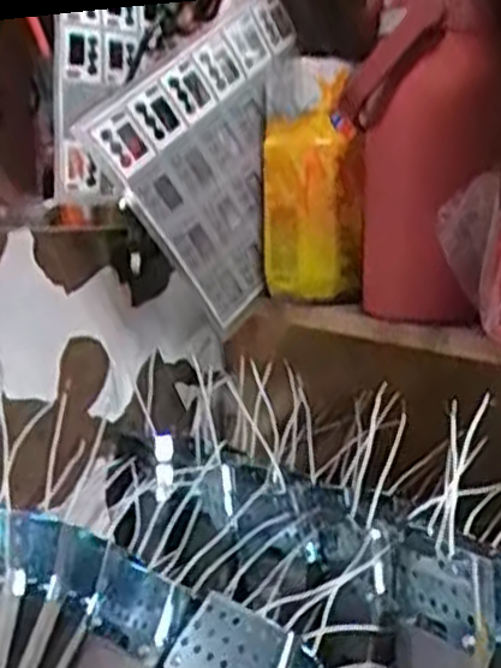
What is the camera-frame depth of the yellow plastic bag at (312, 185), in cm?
65.0
